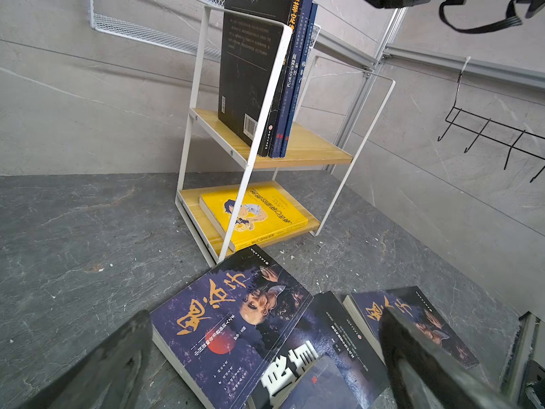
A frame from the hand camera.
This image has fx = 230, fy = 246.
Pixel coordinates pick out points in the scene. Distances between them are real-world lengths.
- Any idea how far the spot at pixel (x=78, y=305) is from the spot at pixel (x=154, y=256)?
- 115 mm
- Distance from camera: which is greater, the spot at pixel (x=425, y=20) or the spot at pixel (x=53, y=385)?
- the spot at pixel (x=425, y=20)
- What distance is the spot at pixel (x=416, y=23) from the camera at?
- 739 mm
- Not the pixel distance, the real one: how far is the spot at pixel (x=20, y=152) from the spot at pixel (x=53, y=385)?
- 581 mm
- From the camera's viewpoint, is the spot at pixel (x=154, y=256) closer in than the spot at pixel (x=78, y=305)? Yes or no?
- no
